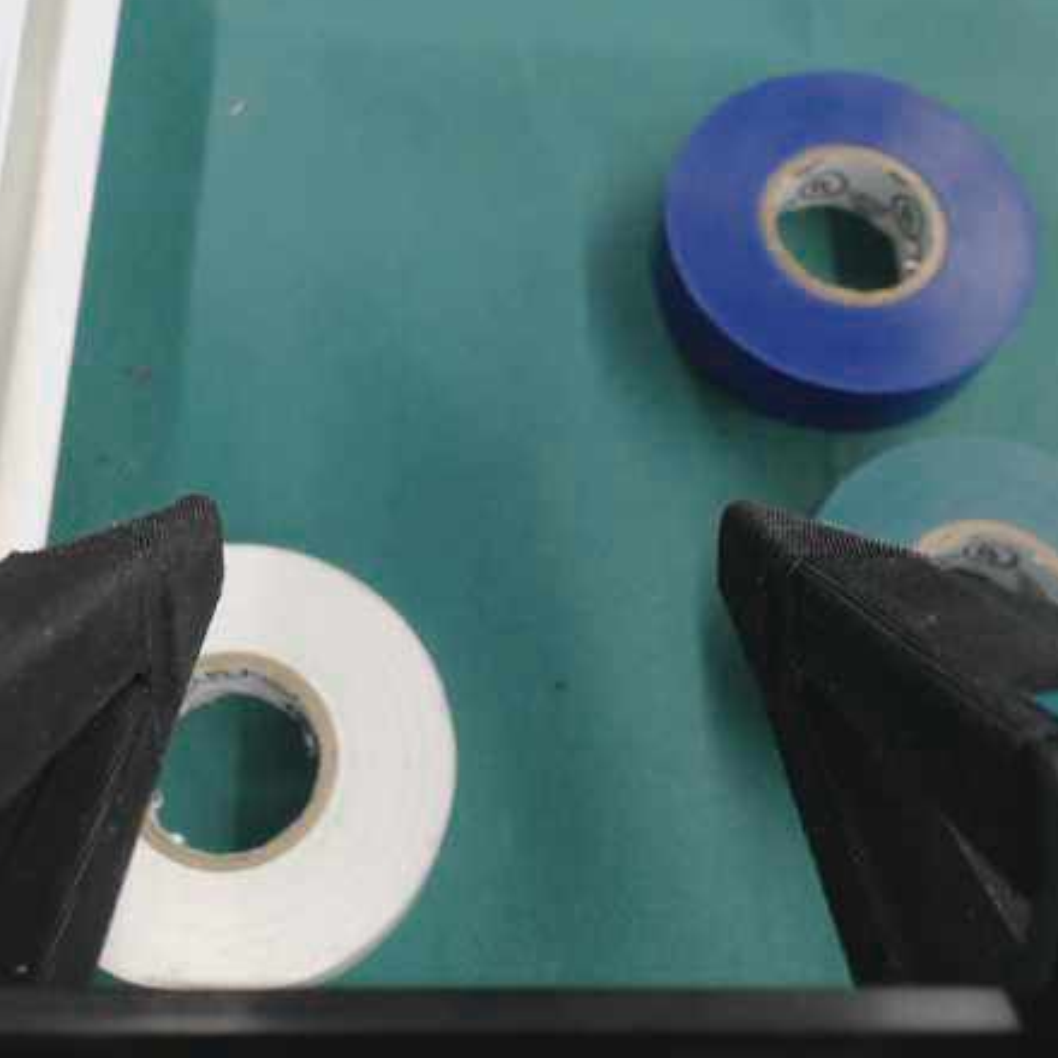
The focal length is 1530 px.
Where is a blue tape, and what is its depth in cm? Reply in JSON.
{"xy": [840, 359], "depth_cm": 29.1}
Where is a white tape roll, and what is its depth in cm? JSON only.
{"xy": [284, 912], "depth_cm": 24.4}
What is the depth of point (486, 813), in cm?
27.1
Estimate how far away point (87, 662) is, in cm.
12.5
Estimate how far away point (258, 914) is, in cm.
24.3
